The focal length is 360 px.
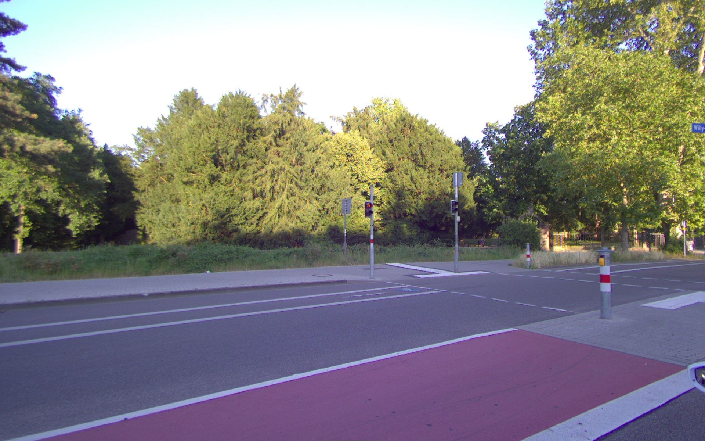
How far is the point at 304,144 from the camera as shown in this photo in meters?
36.1

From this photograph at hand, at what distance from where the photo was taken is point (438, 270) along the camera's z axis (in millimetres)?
15605

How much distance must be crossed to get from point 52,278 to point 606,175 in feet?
97.5

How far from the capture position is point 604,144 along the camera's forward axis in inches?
916

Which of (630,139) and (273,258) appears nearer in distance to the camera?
(273,258)

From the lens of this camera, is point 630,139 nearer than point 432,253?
No

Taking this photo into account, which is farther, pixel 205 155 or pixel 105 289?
pixel 205 155

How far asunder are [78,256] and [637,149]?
1284 inches

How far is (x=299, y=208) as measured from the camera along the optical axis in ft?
111

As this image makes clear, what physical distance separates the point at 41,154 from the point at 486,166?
48.5 m

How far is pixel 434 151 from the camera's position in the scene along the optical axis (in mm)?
39469

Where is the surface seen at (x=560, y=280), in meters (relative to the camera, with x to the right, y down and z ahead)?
(6.81, 1.82, 12.03)

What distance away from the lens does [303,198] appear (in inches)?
1416

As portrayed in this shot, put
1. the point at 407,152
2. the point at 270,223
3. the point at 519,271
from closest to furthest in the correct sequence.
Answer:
the point at 519,271, the point at 270,223, the point at 407,152

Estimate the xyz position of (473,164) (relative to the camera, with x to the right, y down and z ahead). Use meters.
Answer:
(19.02, -9.04, 58.09)

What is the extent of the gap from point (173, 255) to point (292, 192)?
2170cm

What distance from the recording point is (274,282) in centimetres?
1149

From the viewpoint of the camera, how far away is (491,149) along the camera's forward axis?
47.0 meters

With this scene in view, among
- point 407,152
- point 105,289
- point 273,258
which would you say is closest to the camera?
point 105,289

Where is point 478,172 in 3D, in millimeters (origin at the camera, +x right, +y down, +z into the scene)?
(17391, -6829, 51099)

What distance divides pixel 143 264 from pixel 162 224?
2356cm

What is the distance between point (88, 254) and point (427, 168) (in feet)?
108

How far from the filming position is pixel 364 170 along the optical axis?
1493 inches
